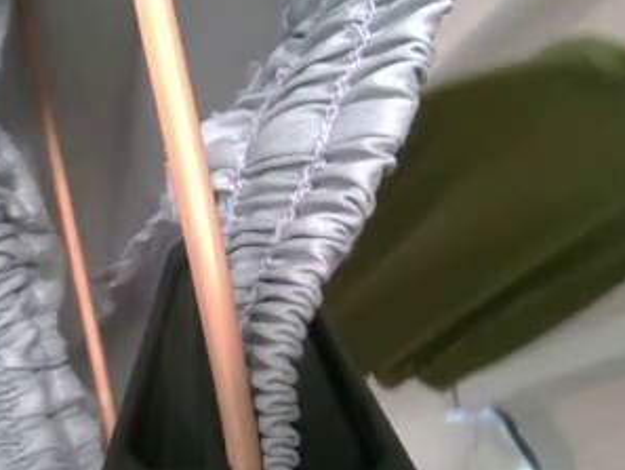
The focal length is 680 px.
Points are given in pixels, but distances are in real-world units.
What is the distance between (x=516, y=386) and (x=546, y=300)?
82.8 centimetres

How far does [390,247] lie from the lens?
611mm

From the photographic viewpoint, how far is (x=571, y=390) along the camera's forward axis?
1.41 metres

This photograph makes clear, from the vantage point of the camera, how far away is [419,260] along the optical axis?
62.6 cm

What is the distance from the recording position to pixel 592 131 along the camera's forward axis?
0.51 metres

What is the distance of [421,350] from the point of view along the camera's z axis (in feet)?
2.44

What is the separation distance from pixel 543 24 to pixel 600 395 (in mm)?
680

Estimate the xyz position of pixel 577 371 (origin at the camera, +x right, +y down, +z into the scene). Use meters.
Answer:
(0.474, 0.254, 1.351)

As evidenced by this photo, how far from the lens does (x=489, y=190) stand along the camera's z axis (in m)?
0.56

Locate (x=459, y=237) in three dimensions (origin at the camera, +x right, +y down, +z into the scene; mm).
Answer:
(118, 3, 606)

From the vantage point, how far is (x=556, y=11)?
1.24m

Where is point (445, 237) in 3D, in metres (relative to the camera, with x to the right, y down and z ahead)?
(0.106, 0.003, 0.604)

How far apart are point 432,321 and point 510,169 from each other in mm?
206

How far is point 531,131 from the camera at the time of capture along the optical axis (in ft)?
1.67

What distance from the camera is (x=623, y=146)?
526 mm
